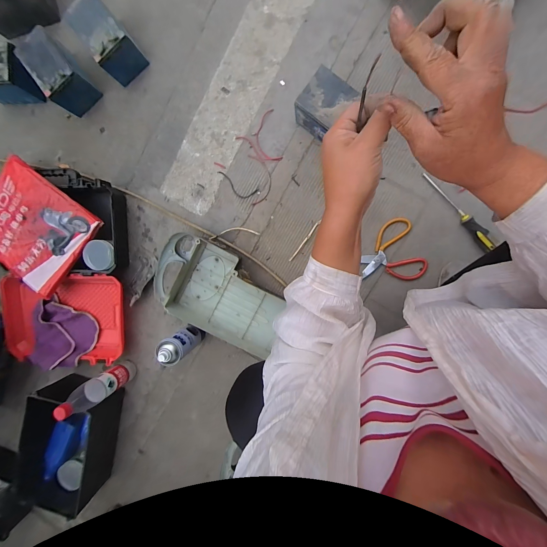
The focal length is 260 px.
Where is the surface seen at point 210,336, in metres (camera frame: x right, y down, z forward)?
(-0.183, 0.184, 0.761)

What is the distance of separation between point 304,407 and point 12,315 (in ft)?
3.31

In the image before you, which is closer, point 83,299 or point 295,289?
point 295,289

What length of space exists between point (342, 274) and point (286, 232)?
429 mm

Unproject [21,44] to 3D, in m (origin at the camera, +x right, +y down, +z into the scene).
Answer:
(-0.664, -0.603, 0.689)

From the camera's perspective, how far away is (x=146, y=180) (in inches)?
29.46

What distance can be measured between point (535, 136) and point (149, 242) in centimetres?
102.0

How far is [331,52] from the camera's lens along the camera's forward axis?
670mm

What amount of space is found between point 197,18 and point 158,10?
117 mm

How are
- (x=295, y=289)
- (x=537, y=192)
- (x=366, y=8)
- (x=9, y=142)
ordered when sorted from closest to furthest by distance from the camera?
1. (x=537, y=192)
2. (x=295, y=289)
3. (x=366, y=8)
4. (x=9, y=142)

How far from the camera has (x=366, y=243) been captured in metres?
0.69

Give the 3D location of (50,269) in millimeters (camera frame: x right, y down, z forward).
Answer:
(-615, -11, 721)

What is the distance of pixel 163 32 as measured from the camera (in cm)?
71.2

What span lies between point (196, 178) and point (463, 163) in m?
0.66

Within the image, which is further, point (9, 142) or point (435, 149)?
point (9, 142)

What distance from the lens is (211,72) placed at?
2.308ft

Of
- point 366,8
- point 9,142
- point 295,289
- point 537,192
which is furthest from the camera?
point 9,142

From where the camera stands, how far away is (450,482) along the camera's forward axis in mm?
181

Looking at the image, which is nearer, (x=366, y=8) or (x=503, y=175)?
(x=503, y=175)

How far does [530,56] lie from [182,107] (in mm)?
858

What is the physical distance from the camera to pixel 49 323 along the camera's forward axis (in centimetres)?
74.1

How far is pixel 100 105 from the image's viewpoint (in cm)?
76.6

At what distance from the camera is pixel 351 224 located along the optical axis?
287 millimetres
